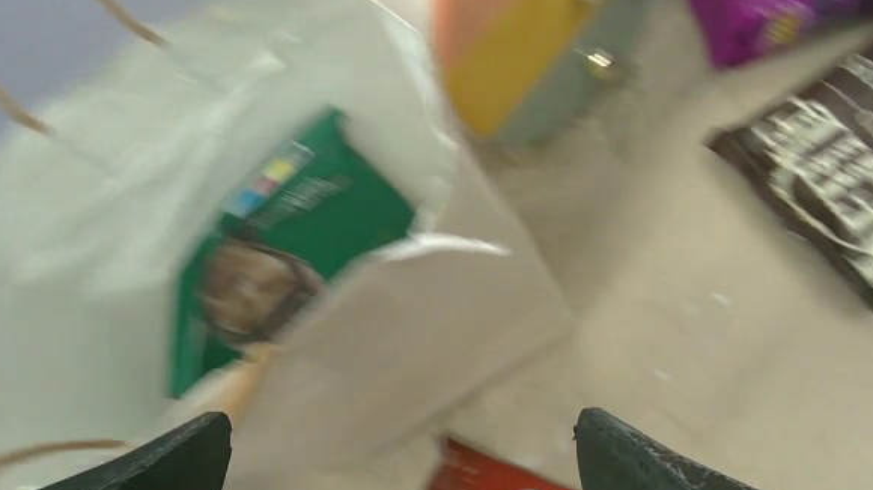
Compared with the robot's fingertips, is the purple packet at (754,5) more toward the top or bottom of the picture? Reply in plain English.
The purple packet at (754,5) is nearer the top of the picture than the robot's fingertips.
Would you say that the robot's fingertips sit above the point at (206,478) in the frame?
Yes.
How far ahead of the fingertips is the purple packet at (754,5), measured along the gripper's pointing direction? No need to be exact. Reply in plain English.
Approx. 37 centimetres.
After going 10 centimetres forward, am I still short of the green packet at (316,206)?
Yes.
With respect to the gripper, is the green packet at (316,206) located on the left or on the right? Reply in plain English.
Going by the photo, left.
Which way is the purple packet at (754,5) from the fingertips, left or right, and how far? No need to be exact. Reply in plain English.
24 centimetres right, approximately.
